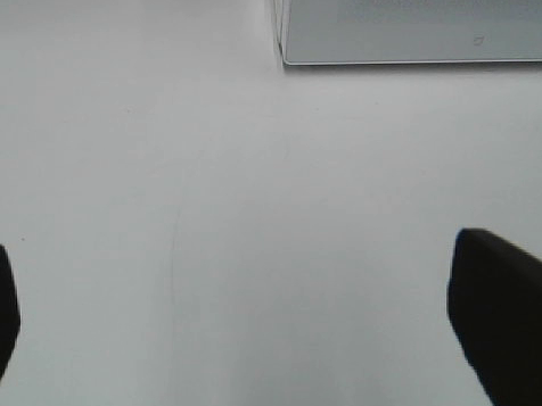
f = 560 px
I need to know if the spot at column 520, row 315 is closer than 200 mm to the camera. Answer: yes
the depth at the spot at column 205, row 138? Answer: approximately 485 mm
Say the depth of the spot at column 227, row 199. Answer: approximately 447 mm
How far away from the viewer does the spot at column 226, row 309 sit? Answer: approximately 392 mm
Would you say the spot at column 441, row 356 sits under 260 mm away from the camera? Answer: no
